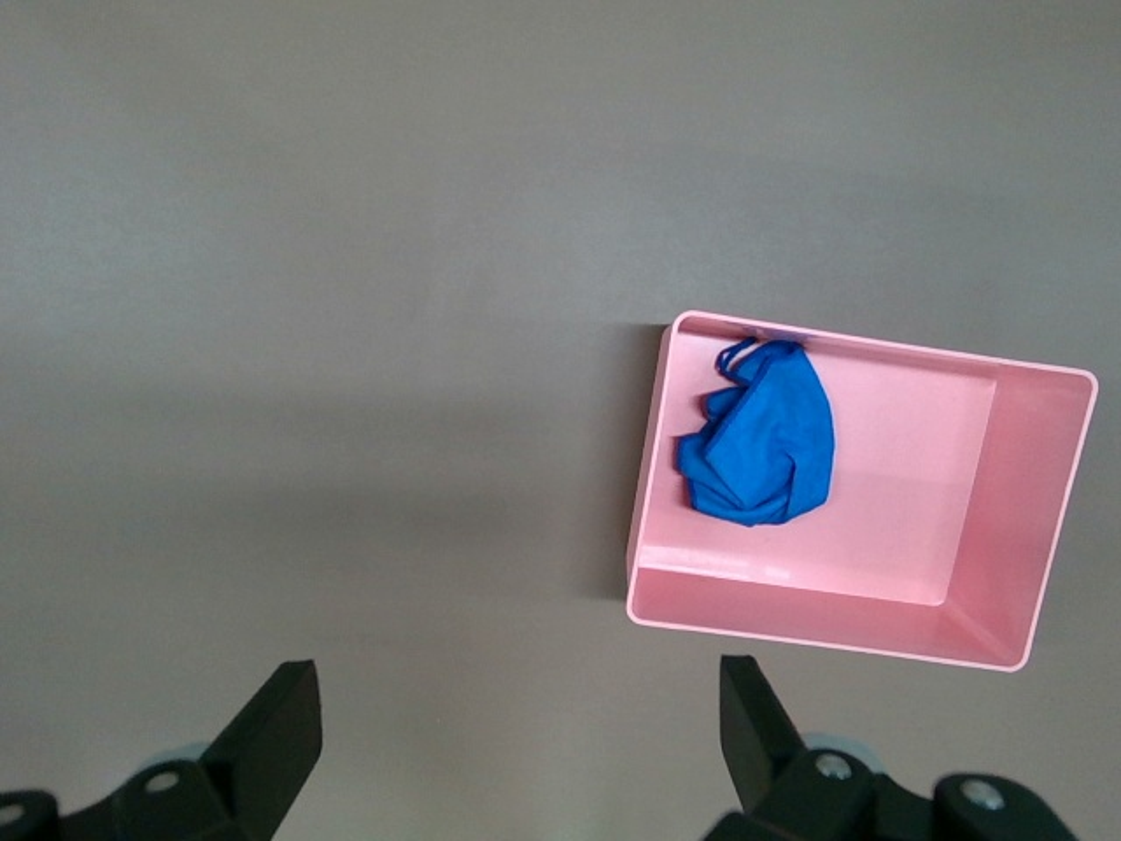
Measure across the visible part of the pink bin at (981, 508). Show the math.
Real size ≈ 33.1 cm
Edge pixels: (642, 463), (1059, 528)
Size in pixels = √((1059 - 642)² + (528 - 463)²) = 422 px
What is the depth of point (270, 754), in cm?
12.5
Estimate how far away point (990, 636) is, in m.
0.56
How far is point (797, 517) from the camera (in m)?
0.62
